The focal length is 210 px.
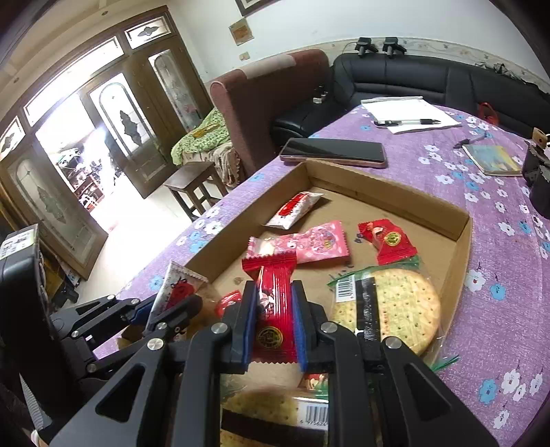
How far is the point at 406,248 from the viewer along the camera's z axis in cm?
13.8

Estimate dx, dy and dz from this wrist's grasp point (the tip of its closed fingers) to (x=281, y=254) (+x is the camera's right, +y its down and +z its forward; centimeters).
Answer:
(0.4, -2.1, 0.9)

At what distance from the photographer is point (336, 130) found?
0.369 m

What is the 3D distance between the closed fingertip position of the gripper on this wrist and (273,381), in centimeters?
7.8

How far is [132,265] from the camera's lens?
162.3 centimetres

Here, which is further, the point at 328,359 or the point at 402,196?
the point at 402,196

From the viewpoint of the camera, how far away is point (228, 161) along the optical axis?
1.460 meters

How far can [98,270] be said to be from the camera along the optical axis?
5.917ft

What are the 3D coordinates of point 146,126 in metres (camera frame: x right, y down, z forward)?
(-1.727, -1.430, 2.243)

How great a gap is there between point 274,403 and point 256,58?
252.6cm

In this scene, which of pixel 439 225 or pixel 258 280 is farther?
pixel 439 225

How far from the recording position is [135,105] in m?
1.983

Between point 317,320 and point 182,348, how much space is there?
0.057 meters

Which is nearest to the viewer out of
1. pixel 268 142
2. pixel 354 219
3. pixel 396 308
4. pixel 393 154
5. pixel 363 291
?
pixel 396 308

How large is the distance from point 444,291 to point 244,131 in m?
1.254

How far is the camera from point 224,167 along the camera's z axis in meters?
1.575

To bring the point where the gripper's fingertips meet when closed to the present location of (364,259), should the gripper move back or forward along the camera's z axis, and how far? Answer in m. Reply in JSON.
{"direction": "forward", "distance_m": 0.049}

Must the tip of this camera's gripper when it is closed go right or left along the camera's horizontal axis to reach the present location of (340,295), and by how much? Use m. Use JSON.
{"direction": "right", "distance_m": 0.046}

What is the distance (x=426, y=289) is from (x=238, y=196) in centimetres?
25.5

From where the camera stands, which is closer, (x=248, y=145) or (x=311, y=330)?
(x=311, y=330)

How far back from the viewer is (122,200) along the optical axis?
2812mm

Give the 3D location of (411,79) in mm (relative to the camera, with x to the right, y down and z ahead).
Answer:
(800, -881, 783)

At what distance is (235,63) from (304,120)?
1.720m

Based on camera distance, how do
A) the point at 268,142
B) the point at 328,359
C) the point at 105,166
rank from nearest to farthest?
the point at 328,359 < the point at 268,142 < the point at 105,166

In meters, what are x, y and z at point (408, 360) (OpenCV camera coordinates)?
(0.046, 0.044, 0.052)

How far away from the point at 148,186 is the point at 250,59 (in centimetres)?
213.3

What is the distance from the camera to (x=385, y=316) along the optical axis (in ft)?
0.357
